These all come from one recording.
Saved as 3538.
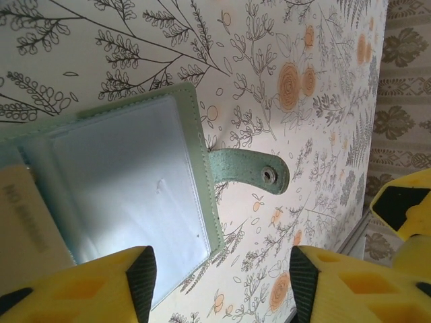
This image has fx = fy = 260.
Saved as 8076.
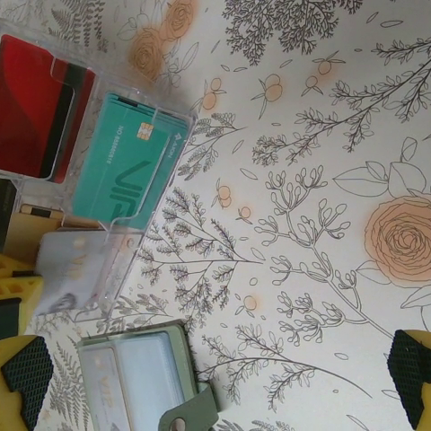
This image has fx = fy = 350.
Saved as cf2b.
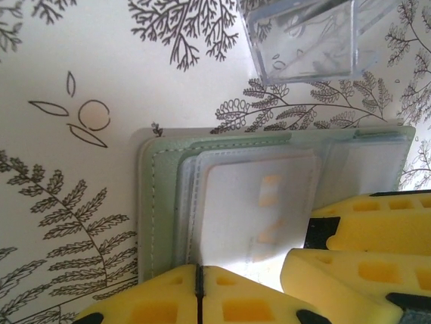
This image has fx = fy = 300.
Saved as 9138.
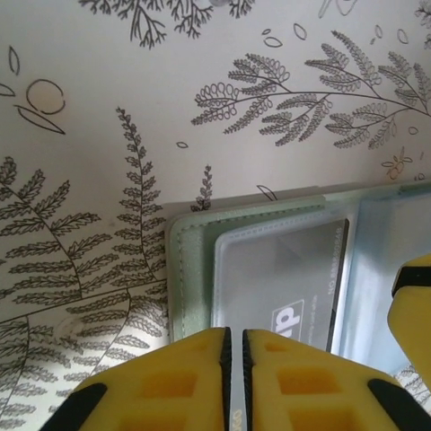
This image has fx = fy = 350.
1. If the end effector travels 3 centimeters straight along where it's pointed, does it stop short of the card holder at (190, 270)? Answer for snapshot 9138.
no
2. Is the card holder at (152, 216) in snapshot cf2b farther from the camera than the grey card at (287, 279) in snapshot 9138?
no
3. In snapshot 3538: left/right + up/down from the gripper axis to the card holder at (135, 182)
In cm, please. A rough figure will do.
4 centimeters to the left; 1 centimeter up
